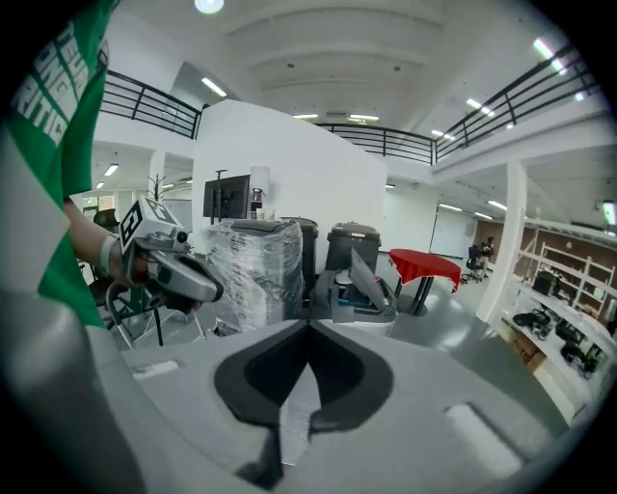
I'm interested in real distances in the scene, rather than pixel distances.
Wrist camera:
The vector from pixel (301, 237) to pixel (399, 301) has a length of 1.8 m.
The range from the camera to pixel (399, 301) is 1.9 m.
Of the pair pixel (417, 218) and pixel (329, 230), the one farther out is pixel (417, 218).
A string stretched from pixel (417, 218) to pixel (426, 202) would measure 0.6 m.
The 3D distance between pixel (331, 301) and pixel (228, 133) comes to 3.3 m.
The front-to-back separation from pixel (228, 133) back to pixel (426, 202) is 1.8 m.
